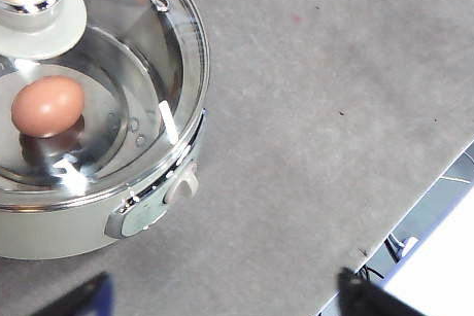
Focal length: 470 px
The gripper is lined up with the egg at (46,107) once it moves 13.2cm left and 0.8cm up.
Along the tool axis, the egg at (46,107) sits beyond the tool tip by 23.5cm.
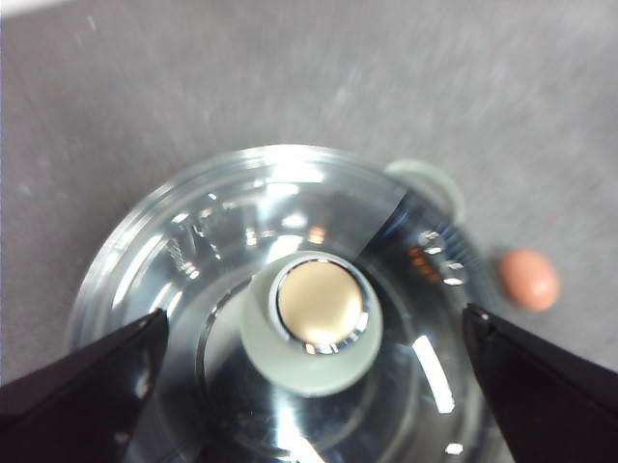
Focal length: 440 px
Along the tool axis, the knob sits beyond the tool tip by 5.2cm.
